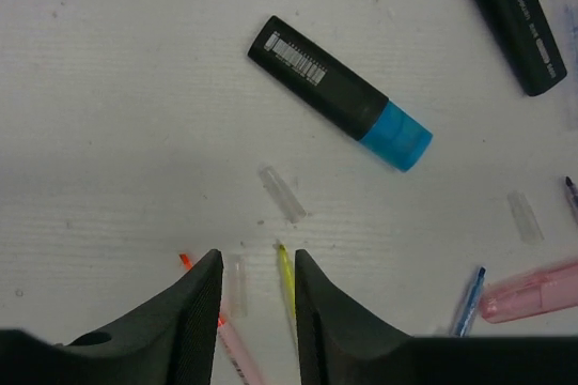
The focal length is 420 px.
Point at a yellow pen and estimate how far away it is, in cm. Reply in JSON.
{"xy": [285, 273], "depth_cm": 23.8}
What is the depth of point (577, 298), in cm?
25.6
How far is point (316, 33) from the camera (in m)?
0.218
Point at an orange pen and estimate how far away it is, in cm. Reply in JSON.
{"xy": [243, 366], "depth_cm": 24.6}
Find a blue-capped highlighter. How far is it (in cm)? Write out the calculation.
Position in the image: (342, 93)
Opposite edges: (258, 34), (421, 156)
Span in pixels = √((421 − 258)² + (156 − 34)²) = 204 px
Physical span ≈ 10.4 cm
Distance from the camera = focal length × physical span ÷ span in pixels = 420 × 10.4 ÷ 204 = 21.4 cm
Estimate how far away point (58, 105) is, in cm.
20.7
